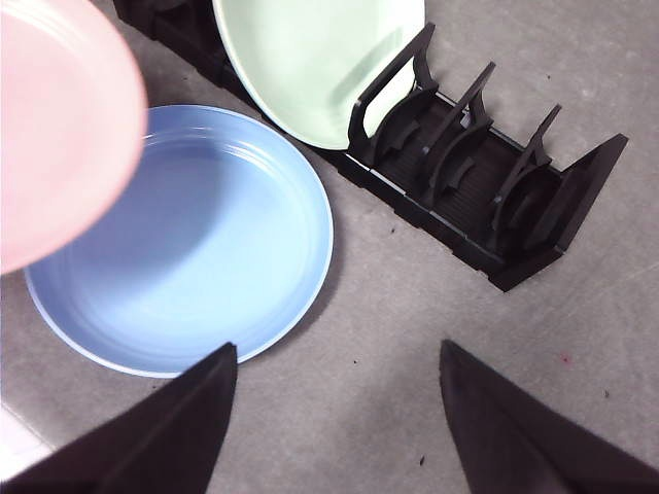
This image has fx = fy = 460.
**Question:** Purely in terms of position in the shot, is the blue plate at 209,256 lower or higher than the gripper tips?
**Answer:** higher

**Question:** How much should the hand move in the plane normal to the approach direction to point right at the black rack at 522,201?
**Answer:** right 15.0 cm; down 3.1 cm

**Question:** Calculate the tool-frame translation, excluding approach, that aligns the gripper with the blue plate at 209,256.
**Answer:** left 9.1 cm; down 5.4 cm

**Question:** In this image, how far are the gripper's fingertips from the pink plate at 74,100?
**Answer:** 26.0 cm

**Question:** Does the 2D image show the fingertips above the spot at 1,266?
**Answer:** no

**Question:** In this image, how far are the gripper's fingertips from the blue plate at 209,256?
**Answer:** 22.6 cm

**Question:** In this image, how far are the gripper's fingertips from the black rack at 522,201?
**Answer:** 30.3 cm

